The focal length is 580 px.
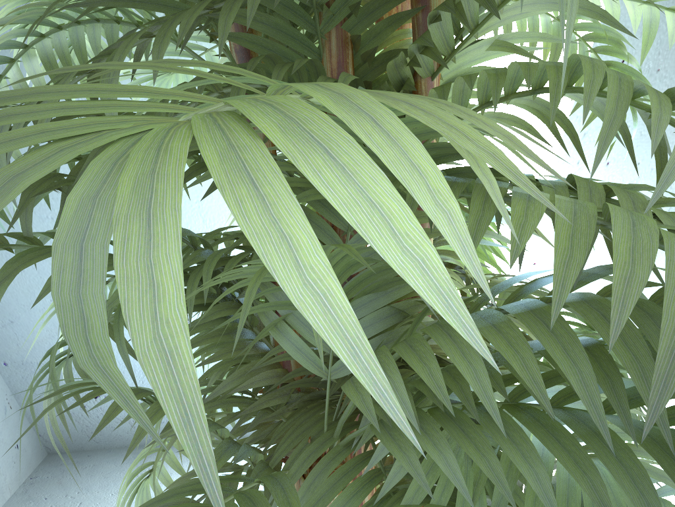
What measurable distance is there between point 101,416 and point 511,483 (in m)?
2.20

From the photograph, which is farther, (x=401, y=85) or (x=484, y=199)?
(x=401, y=85)

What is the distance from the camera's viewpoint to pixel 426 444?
0.33 metres

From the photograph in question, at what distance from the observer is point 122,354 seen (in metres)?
0.45

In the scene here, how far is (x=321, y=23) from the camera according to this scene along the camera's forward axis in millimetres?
491

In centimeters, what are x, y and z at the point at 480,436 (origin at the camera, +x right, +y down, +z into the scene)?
(8, 10, 32)

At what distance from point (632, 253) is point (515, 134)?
1.83 m

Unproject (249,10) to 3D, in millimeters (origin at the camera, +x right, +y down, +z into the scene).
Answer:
(-57, -156, 376)

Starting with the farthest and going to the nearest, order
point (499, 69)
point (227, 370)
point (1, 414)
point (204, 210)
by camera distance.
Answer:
1. point (1, 414)
2. point (204, 210)
3. point (227, 370)
4. point (499, 69)

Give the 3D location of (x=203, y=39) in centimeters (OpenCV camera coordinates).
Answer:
(-17, -27, 74)

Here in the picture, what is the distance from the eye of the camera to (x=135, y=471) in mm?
751

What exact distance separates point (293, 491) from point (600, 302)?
0.21 metres

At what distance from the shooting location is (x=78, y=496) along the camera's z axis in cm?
203

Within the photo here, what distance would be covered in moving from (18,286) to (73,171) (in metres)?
1.48

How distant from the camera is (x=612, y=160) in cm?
170

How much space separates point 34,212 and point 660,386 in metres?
1.69

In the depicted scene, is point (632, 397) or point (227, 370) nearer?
point (632, 397)

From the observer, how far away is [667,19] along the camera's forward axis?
2.19 ft

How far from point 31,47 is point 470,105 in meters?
0.43

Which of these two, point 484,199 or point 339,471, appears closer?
point 484,199

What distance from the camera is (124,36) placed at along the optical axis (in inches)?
17.2

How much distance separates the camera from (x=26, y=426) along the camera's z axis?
221 centimetres

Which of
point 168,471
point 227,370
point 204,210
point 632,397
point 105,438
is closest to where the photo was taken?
point 632,397
